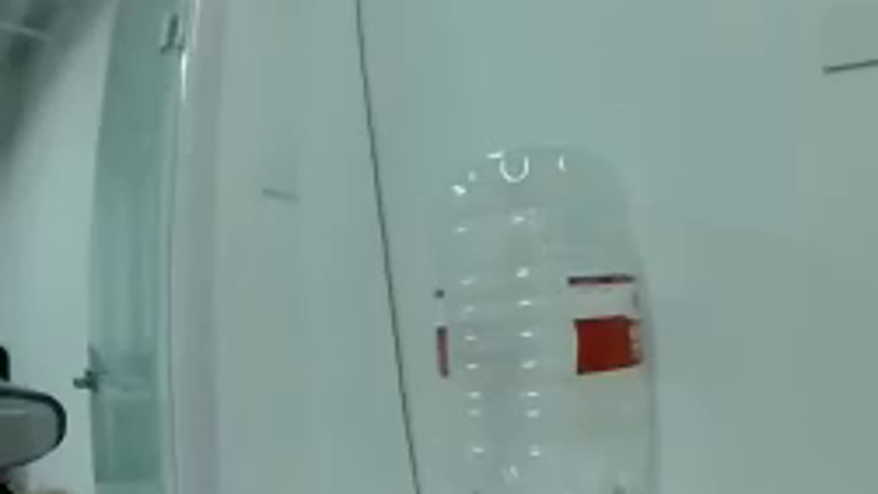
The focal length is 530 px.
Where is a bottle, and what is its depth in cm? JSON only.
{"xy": [550, 422], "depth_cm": 53.5}
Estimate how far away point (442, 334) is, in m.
0.60
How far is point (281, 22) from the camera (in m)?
1.08
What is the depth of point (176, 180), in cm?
89.1
